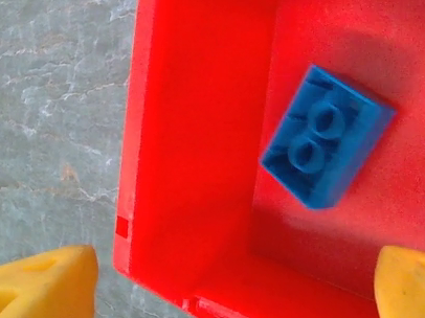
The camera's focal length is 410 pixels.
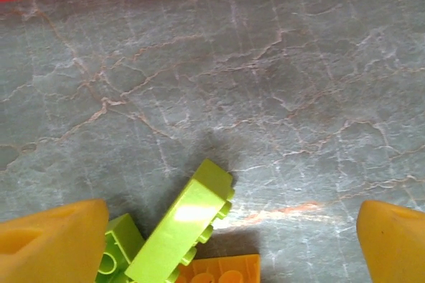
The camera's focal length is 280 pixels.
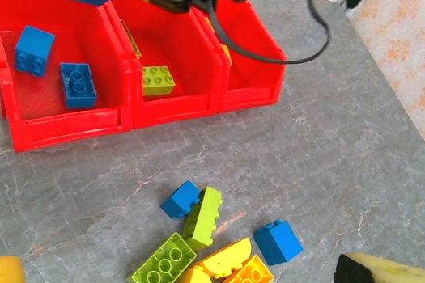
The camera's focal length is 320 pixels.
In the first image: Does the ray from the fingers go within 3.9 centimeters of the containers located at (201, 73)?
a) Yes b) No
a)

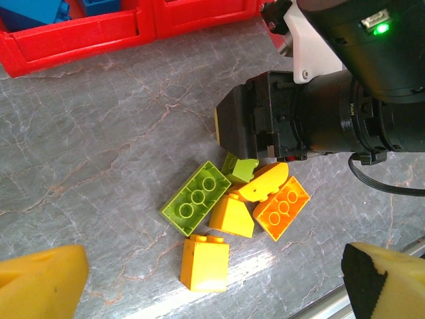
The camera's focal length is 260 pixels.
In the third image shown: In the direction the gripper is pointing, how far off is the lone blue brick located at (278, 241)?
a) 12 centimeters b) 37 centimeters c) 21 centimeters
c)

